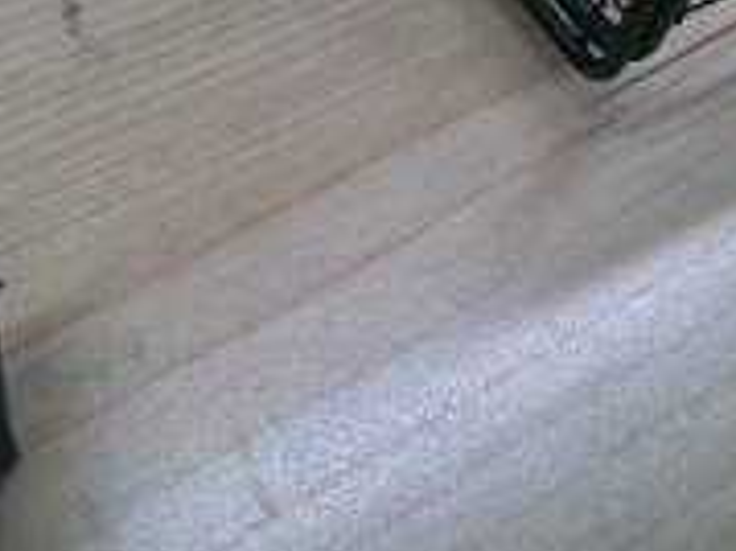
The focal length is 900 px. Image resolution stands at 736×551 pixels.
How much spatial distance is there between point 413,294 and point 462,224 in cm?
1.1

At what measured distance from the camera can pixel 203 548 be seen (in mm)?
96

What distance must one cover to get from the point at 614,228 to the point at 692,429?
26mm

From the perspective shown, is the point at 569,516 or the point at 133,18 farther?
the point at 133,18

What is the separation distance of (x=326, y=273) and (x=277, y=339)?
1.0cm

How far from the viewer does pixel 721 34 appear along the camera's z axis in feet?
0.408

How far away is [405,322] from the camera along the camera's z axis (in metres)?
0.107

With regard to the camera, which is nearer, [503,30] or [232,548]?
[232,548]

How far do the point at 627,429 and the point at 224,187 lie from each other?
0.057 meters

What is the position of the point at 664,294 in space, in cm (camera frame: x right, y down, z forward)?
(3.6, 0.2, 10.9)

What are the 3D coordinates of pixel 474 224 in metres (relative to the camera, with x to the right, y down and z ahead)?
(0.013, -0.007, 0.112)

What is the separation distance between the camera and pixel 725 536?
3.85 inches

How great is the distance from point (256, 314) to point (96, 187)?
2.8 centimetres

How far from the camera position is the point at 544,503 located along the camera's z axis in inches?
3.89

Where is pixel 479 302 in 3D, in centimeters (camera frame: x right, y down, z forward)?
(1.3, 0.3, 10.8)

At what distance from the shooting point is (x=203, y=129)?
117 millimetres

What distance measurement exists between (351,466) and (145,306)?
31 millimetres

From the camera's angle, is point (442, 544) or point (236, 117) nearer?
point (442, 544)

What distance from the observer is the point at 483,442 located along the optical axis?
0.101 meters

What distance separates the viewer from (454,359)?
4.14 inches

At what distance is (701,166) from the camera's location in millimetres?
116
